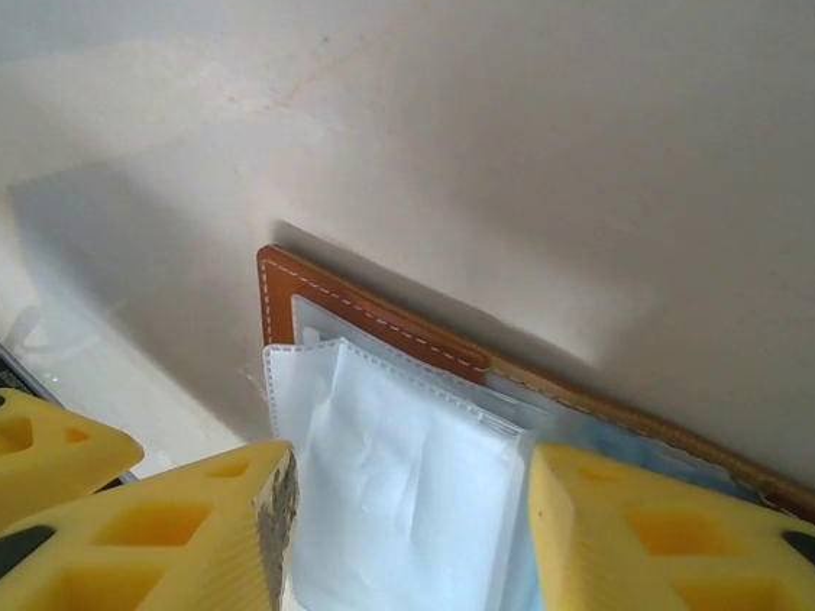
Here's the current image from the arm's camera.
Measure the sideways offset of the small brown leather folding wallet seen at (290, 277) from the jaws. Left 2.6 centimetres
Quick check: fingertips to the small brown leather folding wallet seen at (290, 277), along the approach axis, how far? 3.8 centimetres
